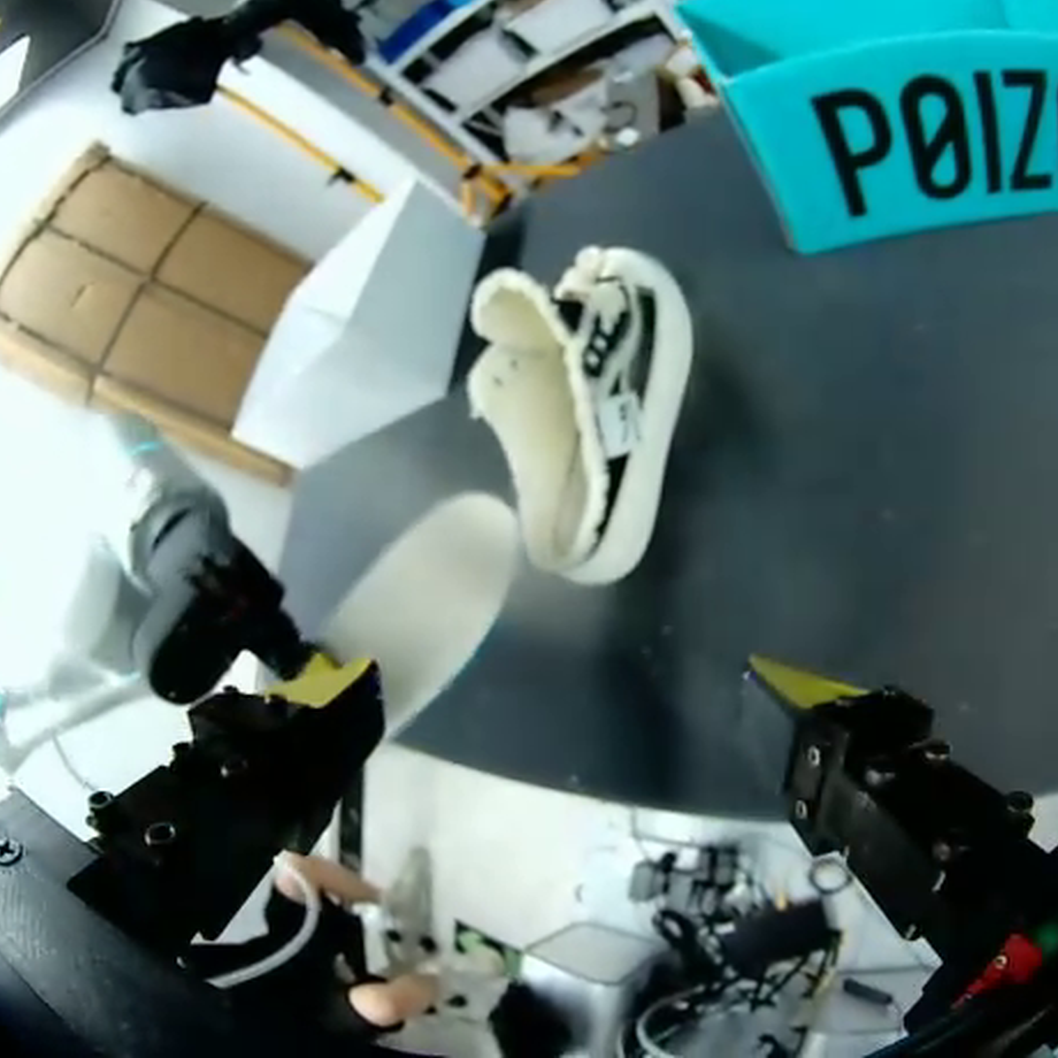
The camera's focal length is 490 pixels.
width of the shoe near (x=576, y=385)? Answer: 135 mm
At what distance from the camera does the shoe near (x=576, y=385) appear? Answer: 259 mm
